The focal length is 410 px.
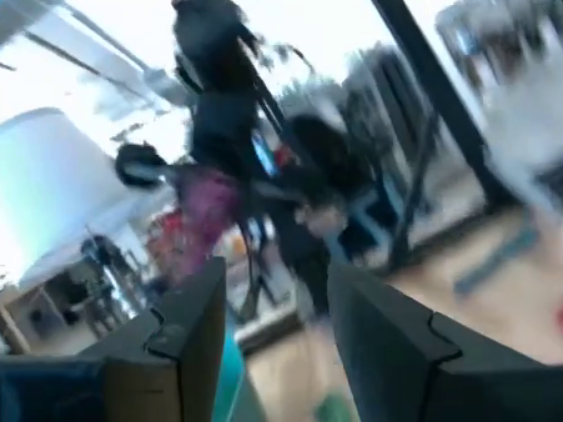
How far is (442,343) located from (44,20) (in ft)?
14.236

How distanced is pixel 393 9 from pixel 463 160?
0.300 metres

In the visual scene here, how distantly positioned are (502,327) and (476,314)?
0.054 metres

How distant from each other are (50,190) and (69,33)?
152.57 inches

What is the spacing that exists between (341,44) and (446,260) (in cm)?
307.6

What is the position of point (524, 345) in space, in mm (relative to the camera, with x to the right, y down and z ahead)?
(249, 138, 435)

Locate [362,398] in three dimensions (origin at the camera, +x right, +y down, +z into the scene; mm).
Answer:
(17, 39, 85)

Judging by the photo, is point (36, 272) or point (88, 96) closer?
point (36, 272)

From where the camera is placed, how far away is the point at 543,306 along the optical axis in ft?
1.566

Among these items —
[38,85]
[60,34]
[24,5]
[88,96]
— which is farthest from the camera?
[88,96]

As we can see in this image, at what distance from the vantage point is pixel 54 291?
13.900 ft

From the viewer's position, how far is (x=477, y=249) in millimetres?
710

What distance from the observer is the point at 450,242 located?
77.7 centimetres

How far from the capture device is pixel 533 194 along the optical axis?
69.7 cm

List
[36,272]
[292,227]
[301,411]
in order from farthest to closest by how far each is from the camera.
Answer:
[292,227] → [36,272] → [301,411]

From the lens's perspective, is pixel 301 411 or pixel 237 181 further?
pixel 301 411

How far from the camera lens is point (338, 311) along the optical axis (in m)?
0.097

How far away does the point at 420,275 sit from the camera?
0.735 meters

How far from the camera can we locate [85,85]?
422.2 cm

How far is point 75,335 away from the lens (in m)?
4.276

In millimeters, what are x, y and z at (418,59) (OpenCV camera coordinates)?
(245, -274, 751)

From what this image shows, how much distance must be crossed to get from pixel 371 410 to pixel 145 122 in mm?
5263

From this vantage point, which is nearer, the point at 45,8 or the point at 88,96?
the point at 45,8
